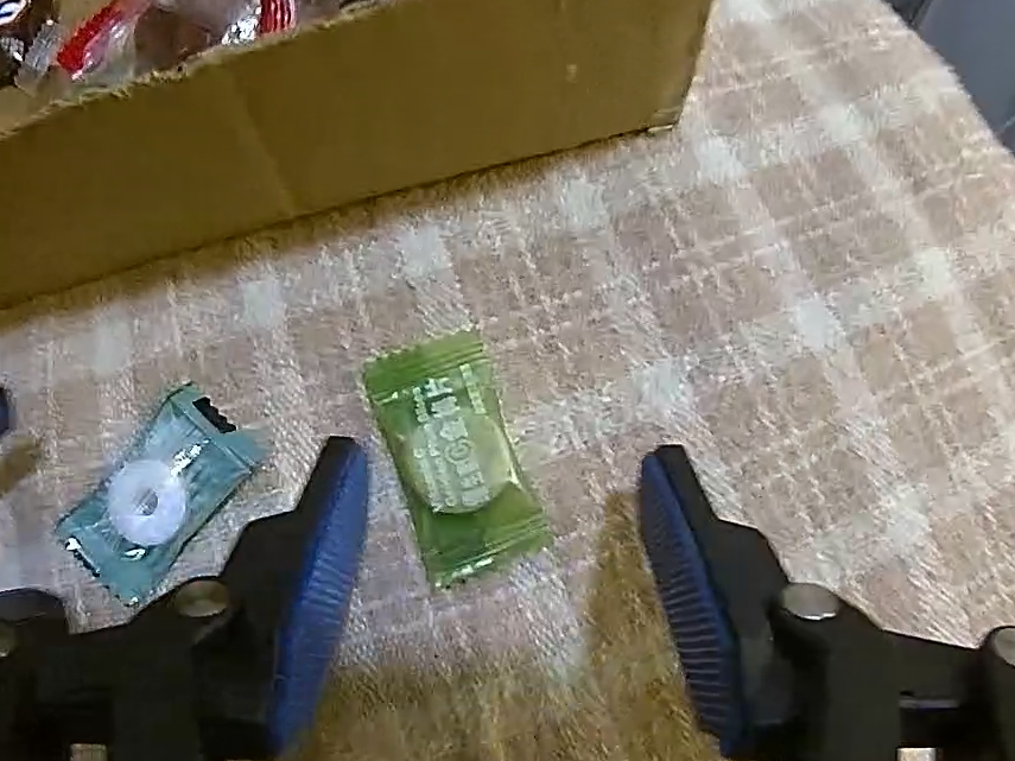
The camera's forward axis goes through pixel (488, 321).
Using a camera-centered coordinate system with x right, y down, z forward, where is the green packet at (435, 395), in centimeters?
=> -1.2, 2.4, 14.3
